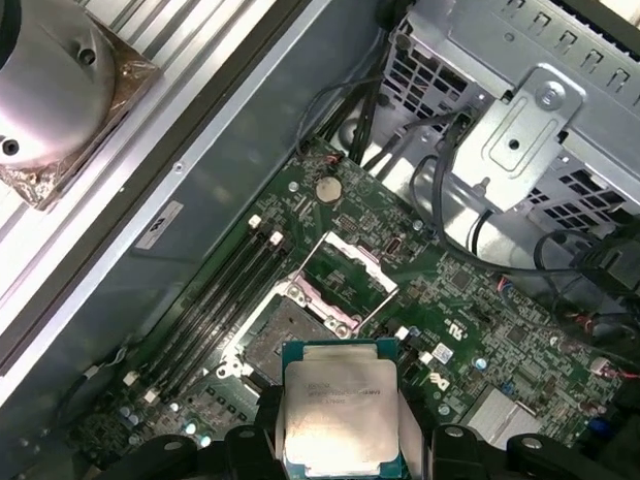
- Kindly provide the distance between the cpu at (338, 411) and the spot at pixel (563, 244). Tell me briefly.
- Just about 10.4 inches.
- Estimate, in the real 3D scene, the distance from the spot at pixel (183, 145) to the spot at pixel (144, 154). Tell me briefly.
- Roughly 7.9 inches in a straight line.
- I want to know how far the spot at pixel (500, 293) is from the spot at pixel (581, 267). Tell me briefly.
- It comes to 2.2 inches.
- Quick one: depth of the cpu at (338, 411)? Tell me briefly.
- Looks like 6.0 inches.
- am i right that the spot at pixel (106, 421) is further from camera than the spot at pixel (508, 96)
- Yes
